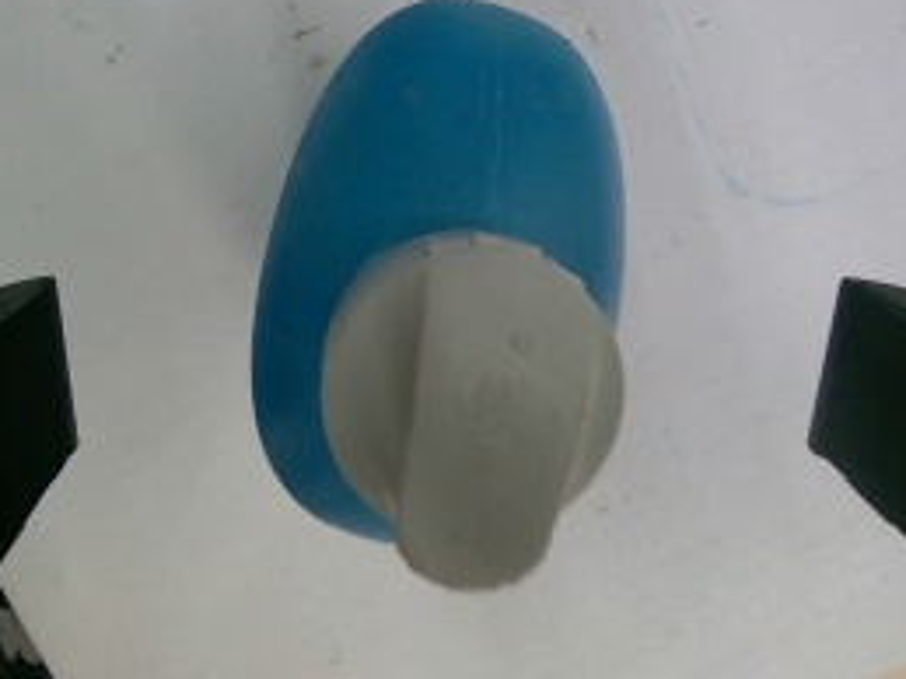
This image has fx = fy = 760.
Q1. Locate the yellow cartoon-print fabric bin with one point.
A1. This image doesn't seem to have a yellow cartoon-print fabric bin in it.

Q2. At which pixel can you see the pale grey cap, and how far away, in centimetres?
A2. (x=477, y=418), 7 cm

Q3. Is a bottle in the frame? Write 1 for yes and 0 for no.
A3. 1

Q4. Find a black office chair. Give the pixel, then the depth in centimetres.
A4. I don't see a black office chair.

